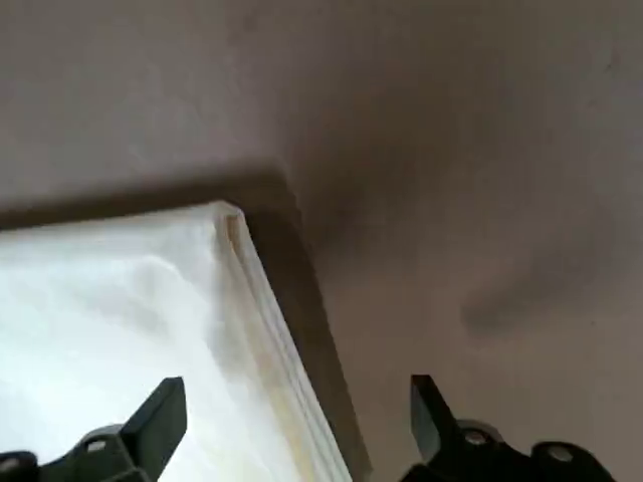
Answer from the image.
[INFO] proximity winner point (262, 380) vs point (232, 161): point (232, 161)
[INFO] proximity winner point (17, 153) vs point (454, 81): point (454, 81)
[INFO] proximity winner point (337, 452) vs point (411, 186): point (411, 186)
